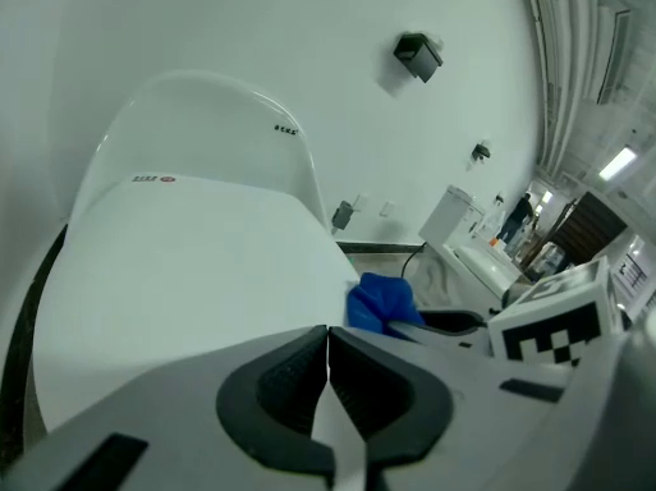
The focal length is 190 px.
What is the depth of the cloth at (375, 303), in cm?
20.8
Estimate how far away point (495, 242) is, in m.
1.554
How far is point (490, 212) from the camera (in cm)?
253.5
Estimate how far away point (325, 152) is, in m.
0.735
